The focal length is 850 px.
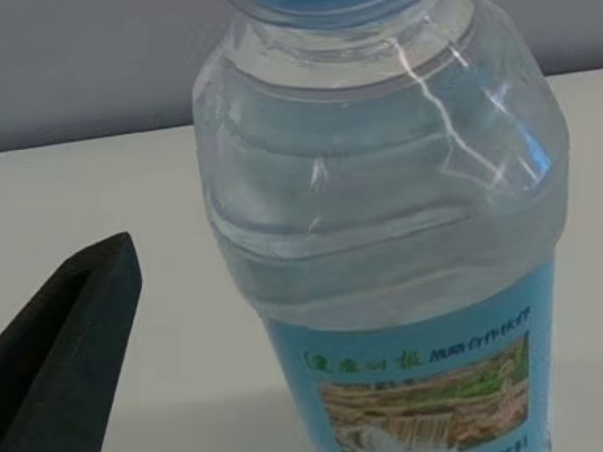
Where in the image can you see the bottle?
(382,206)

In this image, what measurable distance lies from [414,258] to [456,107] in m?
0.023

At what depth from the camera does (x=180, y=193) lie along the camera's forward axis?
326mm

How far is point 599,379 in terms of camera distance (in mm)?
238

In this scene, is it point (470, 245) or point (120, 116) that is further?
point (120, 116)

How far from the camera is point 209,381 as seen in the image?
10.52 inches

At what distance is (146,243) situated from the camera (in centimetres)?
31.2

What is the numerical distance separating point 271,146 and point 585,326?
16.2 centimetres

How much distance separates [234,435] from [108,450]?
0.127 feet

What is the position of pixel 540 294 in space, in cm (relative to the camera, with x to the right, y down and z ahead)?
(4.2, 1.2, 14.4)

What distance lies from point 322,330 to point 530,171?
0.042 metres

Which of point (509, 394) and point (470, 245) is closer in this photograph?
point (470, 245)

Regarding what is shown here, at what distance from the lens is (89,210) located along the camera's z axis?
1.083 ft

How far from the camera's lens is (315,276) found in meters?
0.130

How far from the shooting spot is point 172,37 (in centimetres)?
32.6

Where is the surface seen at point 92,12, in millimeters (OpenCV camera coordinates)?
(-73, -75, 319)

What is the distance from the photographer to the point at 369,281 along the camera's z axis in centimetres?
12.9

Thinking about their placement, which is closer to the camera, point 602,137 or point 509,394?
point 509,394
